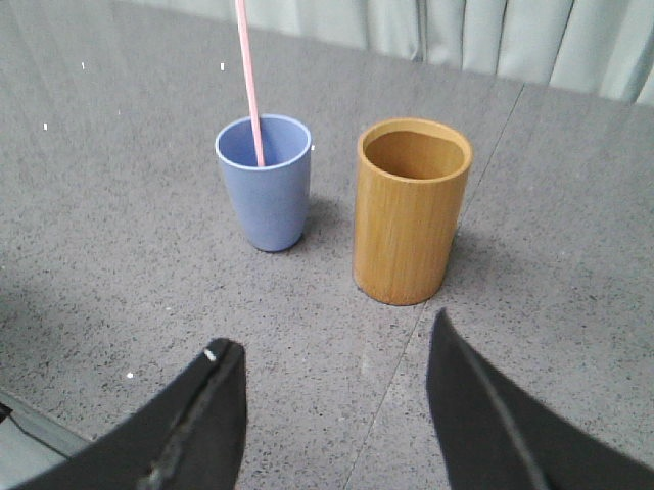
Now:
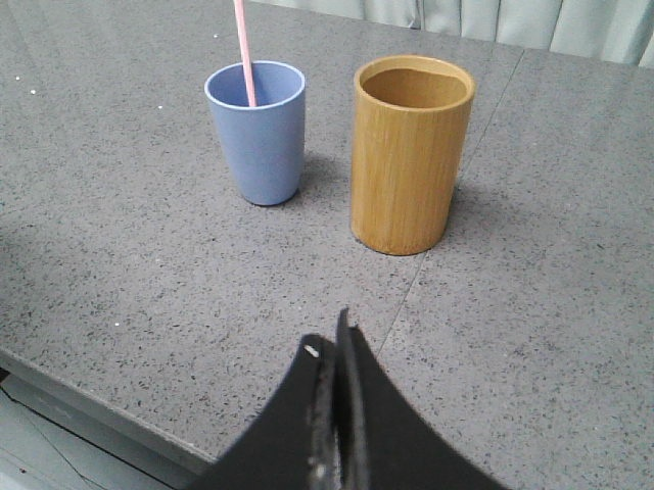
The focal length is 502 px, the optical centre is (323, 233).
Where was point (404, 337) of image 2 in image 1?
[403, 391]
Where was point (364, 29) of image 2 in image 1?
[367, 60]
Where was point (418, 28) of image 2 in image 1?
[420, 58]
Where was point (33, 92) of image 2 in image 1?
[45, 127]
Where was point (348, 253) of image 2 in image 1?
[351, 303]
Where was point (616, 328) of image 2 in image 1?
[606, 384]
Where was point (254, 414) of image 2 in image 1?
[261, 470]
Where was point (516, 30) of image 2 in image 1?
[517, 62]
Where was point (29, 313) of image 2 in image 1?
[46, 363]
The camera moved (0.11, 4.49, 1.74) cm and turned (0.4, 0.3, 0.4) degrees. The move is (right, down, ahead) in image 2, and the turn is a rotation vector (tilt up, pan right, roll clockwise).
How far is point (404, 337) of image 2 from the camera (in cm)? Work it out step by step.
In image 1: (403, 391)
Lens distortion: small
Corrected for the turn = (403, 391) rotated by (-0.4, -0.3, -0.4) degrees = (402, 394)
Shift in y = 394 − 337 = 57 px
Pixels from centre = 394 − 233 = 161 px
Depth = (focal length × move down − pixels from centre × move ahead) ÷ shift = (502 × 4.49 − 161 × 1.74) ÷ 57 = (2253.98 − 280.14) ÷ 57 = 1973.84 ÷ 57 = 34.6 cm
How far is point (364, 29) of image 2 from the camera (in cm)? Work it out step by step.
In image 1: (367, 60)
Lens distortion: small
Corrected for the turn = (367, 60) rotated by (-0.4, -0.3, -0.4) degrees = (363, 64)
Shift in y = 64 − 29 = 35 px
Pixels from centre = 64 − 233 = -169 px
Depth = (focal length × move down − pixels from centre × move ahead) ÷ shift = (502 × 4.49 − (-169) × 1.74) ÷ 35 = (2253.98 − (-294.06)) ÷ 35 = 2548.04 ÷ 35 = 72.8 cm
